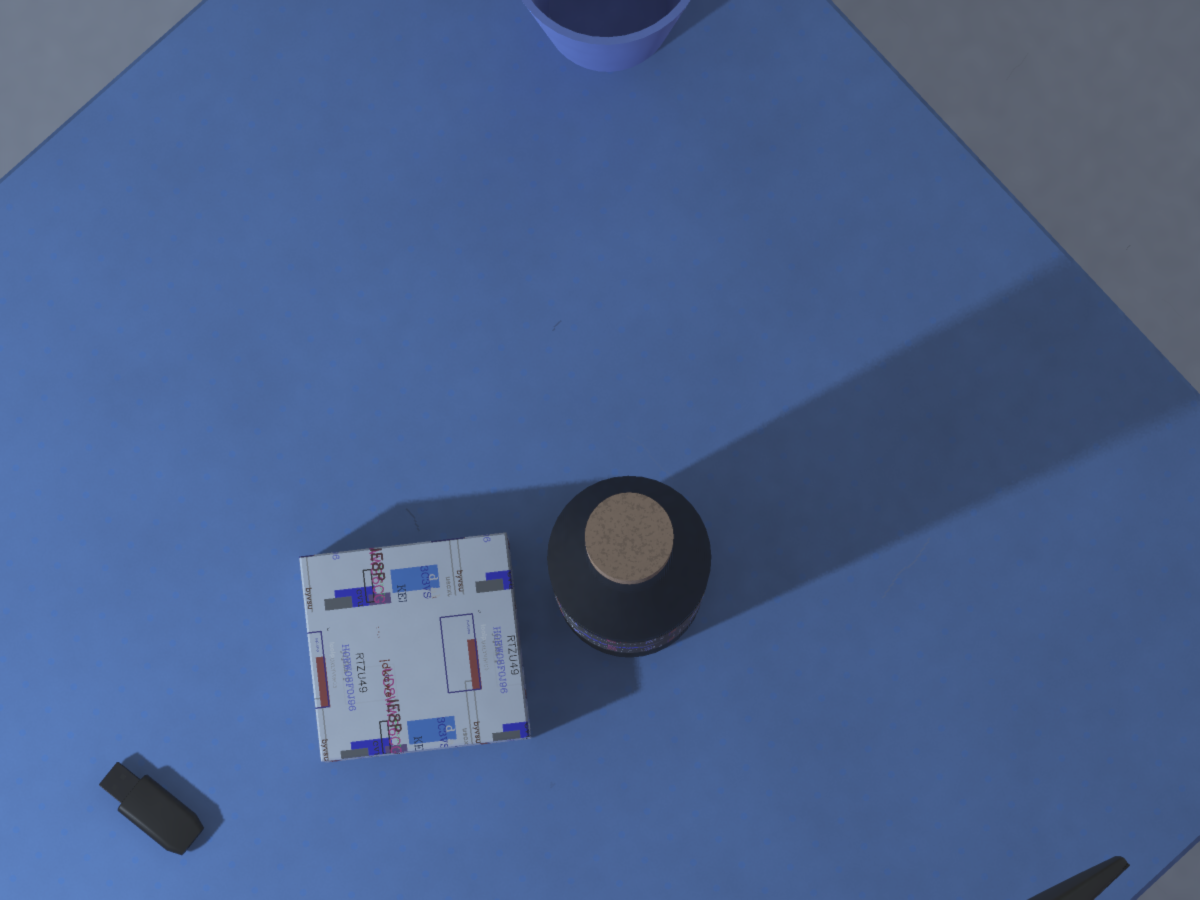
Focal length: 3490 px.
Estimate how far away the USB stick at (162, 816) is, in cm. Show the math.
Real span ≈ 4.4 cm
Edges: (108, 772), (192, 841)
Apparent span = √((192 - 108)² + (841 - 772)²) = 109 px
Distance = focal length × real span / apparent span = 3490 × 4.4 / 109 = 140.9 cm
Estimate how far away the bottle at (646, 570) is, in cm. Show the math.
Real span ≈ 5.9 cm
Edges: (548, 546), (706, 585)
Apparent span = √((706 - 548)² + (585 - 546)²) = 163 px
Distance = focal length × real span / apparent span = 3490 × 5.9 / 163 = 126.3 cm
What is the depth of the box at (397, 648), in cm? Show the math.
Real span ≈ 8.3 cm
Edges: (310, 659), (519, 635)
Apparent span = √((519 - 310)² + (659 - 635)²) = 210 px
Distance = focal length × real span / apparent span = 3490 × 8.3 / 210 = 137.9 cm
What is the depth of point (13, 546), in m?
1.415
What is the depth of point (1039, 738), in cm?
140.3
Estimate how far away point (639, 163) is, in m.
1.429
